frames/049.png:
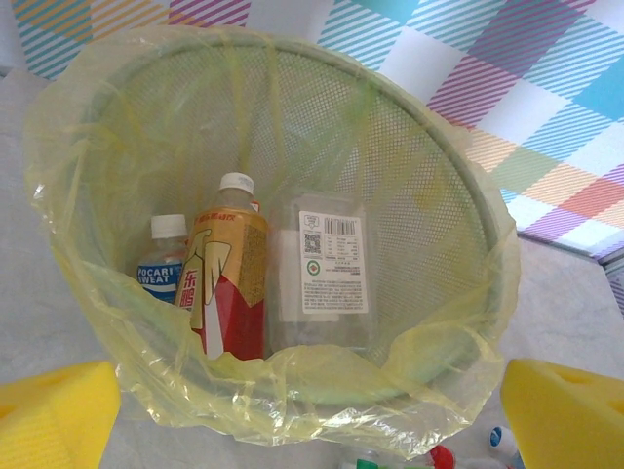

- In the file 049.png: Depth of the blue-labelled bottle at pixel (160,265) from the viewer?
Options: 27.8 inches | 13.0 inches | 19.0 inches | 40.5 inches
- 13.0 inches
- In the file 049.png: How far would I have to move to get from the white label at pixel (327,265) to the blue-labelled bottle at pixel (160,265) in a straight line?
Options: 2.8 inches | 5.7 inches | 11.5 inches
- 5.7 inches
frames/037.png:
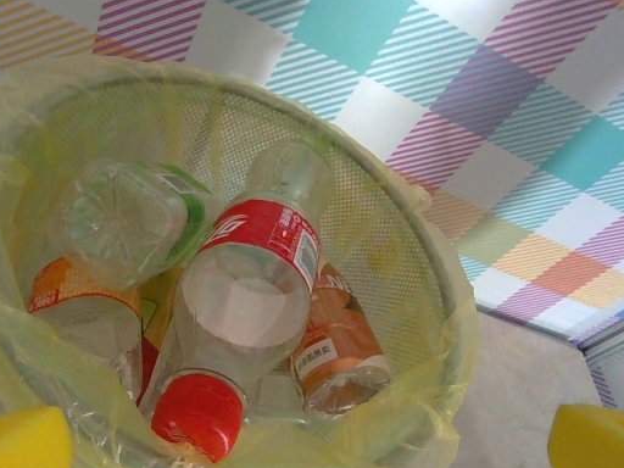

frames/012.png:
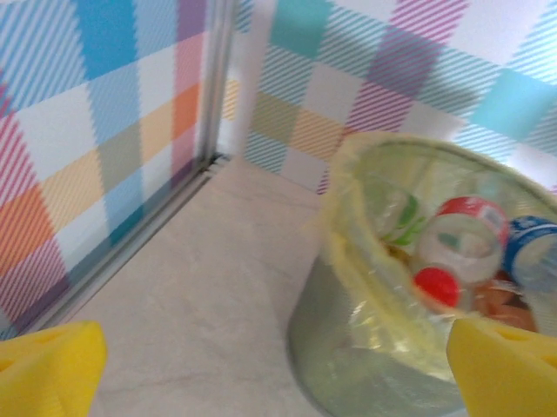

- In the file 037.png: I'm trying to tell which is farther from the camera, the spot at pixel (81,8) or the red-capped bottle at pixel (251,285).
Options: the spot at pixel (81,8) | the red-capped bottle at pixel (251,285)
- the spot at pixel (81,8)
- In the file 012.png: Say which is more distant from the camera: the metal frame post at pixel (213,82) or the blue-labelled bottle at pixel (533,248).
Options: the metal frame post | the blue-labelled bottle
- the metal frame post
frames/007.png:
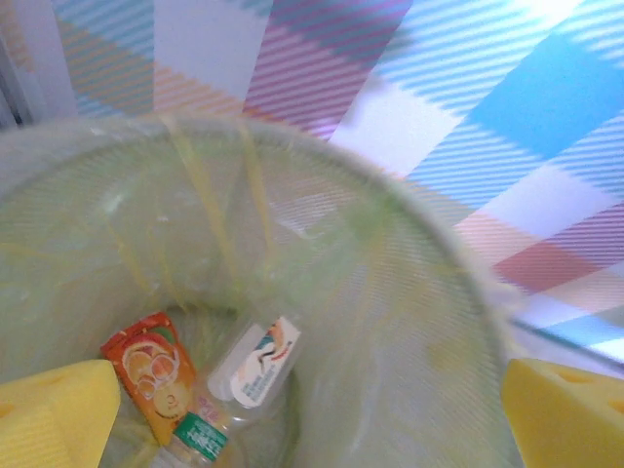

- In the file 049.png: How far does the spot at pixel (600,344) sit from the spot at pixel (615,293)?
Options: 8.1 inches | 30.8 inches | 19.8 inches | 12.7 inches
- 8.1 inches
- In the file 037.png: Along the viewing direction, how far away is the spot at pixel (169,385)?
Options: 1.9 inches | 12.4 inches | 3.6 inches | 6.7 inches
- 6.7 inches
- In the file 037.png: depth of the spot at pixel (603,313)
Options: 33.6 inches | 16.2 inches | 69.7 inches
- 33.6 inches
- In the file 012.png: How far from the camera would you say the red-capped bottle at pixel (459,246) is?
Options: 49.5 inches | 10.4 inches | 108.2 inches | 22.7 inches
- 10.4 inches
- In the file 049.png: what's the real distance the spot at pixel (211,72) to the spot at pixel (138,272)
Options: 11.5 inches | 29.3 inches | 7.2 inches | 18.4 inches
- 7.2 inches
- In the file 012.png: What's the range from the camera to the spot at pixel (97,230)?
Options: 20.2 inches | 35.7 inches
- 20.2 inches
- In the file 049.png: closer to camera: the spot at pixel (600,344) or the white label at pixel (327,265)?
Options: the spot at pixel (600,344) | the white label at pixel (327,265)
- the white label at pixel (327,265)
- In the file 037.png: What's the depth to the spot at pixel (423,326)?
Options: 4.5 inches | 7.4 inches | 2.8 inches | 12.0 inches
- 12.0 inches
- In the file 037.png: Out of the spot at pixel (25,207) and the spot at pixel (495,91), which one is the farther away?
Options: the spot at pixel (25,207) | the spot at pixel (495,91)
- the spot at pixel (495,91)
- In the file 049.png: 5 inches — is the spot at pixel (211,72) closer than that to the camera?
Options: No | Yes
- No
